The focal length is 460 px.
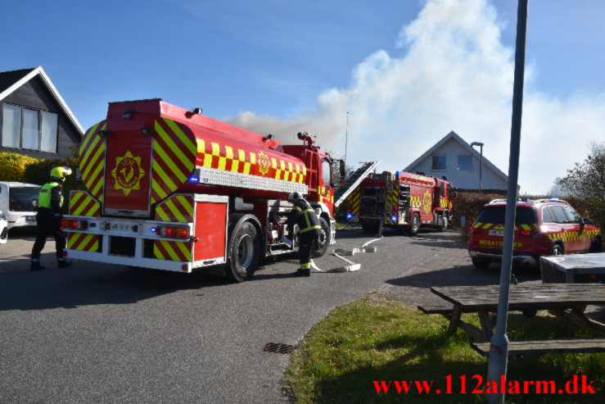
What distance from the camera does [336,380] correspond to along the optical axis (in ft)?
12.5

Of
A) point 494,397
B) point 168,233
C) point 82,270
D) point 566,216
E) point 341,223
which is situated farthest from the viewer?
point 341,223

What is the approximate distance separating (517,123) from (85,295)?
6.04 meters

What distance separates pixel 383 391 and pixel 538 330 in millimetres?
2606

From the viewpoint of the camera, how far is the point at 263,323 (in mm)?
5523

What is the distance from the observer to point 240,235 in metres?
8.01

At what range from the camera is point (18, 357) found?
161 inches

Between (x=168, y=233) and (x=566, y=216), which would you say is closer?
(x=168, y=233)

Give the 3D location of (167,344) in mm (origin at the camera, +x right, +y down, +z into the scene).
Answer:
(-1345, 1418, 4594)

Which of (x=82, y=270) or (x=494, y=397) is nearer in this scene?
(x=494, y=397)

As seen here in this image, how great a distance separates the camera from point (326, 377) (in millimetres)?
3875

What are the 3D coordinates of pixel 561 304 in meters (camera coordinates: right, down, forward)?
(2.33, 0.92, 4.15)

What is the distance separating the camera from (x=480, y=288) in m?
4.76

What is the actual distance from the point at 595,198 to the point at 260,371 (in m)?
15.1

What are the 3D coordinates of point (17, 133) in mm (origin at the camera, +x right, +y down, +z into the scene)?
(-11815, -2818, 19141)

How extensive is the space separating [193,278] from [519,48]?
6.74 m

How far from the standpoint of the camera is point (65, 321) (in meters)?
5.24

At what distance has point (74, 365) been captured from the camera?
3953 mm

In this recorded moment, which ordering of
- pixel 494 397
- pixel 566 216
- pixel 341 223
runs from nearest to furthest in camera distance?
pixel 494 397, pixel 566 216, pixel 341 223

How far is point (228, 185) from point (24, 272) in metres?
4.07

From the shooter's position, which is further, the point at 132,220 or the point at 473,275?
the point at 473,275

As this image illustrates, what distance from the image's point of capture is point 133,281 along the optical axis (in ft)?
25.9

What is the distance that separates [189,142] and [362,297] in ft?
11.8
